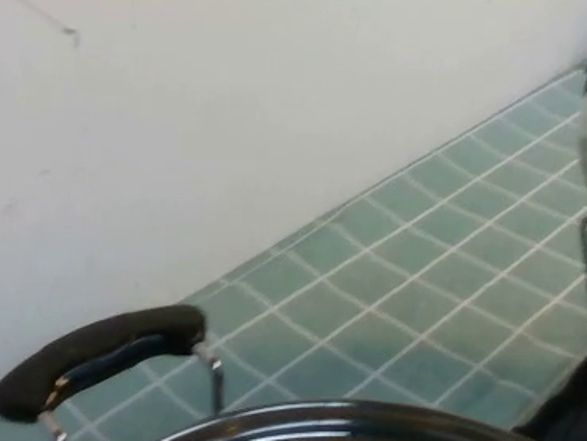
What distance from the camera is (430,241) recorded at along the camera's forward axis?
0.662 m

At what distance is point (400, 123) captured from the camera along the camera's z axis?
2.230 ft

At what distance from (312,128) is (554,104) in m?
0.333

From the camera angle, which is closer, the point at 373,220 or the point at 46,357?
the point at 46,357

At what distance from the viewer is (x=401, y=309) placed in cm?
59.8

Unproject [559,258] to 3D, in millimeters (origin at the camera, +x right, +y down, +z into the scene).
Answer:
(182, 26, 657)

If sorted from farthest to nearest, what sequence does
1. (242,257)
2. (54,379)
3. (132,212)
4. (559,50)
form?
(559,50), (242,257), (132,212), (54,379)

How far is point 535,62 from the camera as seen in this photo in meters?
0.808

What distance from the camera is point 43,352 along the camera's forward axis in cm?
31.7

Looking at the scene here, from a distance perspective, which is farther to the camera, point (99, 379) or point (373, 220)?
point (373, 220)

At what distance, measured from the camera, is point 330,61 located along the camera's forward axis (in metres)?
0.584

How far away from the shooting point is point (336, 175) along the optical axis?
0.647 meters

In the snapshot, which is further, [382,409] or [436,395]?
[436,395]

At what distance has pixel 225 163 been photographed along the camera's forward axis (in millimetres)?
553

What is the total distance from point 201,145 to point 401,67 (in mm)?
180

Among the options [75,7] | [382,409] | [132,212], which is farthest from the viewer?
[132,212]

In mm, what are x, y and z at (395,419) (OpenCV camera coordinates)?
(39, 76, 364)

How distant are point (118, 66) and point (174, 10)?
3.9 cm

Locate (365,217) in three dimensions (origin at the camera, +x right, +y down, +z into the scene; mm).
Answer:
(51, -2, 681)

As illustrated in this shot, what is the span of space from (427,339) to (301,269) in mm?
99

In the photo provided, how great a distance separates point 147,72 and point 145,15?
0.029m

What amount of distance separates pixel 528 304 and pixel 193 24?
0.919ft

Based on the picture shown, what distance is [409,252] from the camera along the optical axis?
64.9 cm
